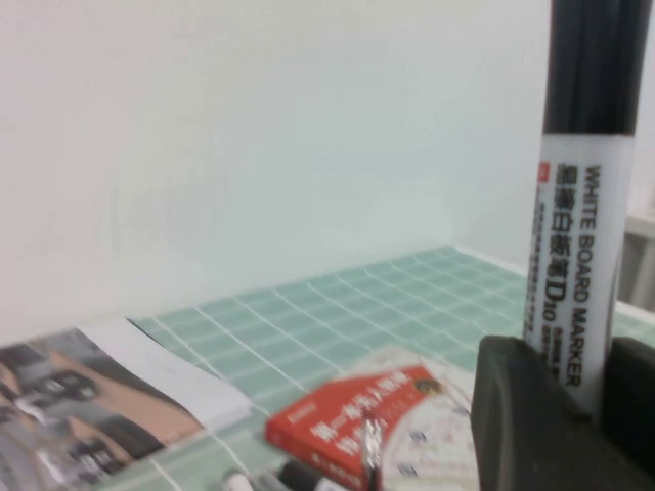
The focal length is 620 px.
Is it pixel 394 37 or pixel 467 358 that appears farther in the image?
pixel 394 37

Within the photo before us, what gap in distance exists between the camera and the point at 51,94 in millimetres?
522

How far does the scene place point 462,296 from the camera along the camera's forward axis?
0.730m

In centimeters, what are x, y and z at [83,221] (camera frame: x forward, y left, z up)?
(57.3, 21.8, 3.0)

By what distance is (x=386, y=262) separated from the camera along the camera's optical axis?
827 mm

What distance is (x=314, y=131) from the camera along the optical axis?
68.9 cm

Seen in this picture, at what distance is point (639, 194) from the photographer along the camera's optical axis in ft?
3.616

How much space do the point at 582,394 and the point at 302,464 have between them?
33.5 cm

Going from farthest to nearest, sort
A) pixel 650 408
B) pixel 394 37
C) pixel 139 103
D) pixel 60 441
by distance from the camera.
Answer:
pixel 394 37 > pixel 139 103 > pixel 60 441 > pixel 650 408

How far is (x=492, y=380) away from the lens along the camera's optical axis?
0.108m

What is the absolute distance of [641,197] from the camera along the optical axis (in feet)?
3.637

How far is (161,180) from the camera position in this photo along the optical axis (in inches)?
23.78

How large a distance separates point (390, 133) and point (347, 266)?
0.174m

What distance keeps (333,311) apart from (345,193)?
0.157 metres

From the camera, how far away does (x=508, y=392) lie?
9.1 cm

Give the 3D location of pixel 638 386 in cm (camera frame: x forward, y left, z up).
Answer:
(10.0, -5.1, -2.1)

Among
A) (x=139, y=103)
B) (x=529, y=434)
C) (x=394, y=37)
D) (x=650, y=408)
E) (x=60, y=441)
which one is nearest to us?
(x=529, y=434)

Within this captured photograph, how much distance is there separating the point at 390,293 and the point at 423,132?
215 mm

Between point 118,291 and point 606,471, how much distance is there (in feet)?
1.950

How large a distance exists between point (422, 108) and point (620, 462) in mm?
738

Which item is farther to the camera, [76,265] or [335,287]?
[335,287]

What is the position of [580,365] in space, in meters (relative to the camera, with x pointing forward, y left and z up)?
(0.109, -0.045, -0.020)

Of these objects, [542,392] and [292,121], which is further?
[292,121]
